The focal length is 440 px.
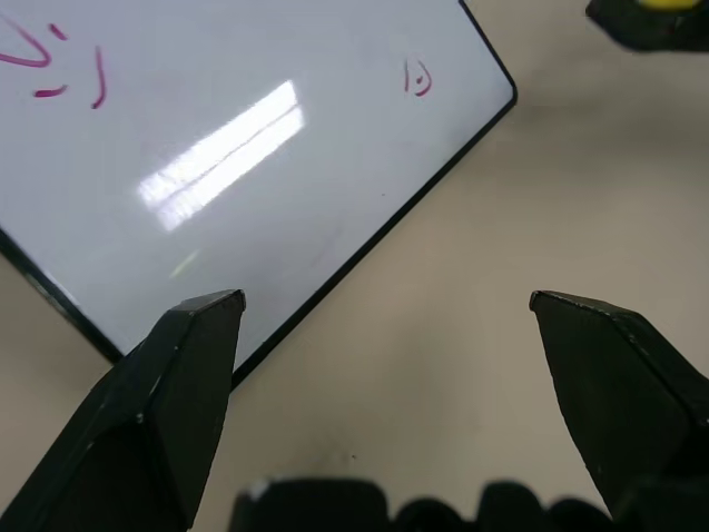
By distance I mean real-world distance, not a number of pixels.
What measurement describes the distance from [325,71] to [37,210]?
14.0 centimetres

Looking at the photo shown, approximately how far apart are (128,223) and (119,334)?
0.134 feet

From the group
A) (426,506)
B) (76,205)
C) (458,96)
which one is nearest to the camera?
(426,506)

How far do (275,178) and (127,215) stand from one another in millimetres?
62

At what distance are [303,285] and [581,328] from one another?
12.8cm

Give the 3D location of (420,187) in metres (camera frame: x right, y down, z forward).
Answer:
(0.035, -0.042, 0.237)

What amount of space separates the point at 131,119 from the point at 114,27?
37mm

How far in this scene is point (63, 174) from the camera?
15.3cm

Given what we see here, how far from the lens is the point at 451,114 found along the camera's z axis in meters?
0.26

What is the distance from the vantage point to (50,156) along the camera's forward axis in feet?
0.50

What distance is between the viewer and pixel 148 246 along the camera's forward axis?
0.538 ft

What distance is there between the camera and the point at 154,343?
6.9 centimetres

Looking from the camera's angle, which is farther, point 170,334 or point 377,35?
point 377,35

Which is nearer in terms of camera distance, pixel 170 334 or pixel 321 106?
pixel 170 334

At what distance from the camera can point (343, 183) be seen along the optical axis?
21.2cm

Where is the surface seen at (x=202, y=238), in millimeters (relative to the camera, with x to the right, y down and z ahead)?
(-61, -11, 175)

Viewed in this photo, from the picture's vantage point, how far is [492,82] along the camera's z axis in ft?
0.94

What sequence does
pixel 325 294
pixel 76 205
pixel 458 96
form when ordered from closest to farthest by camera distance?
1. pixel 76 205
2. pixel 325 294
3. pixel 458 96

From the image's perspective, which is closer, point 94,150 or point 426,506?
point 426,506

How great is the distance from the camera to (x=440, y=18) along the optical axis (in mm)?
267

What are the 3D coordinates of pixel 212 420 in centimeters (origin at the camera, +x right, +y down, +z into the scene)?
(-2.6, 2.8, 8.0)

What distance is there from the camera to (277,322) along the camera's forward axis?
0.605 feet

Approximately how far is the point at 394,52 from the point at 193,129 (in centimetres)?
12.6
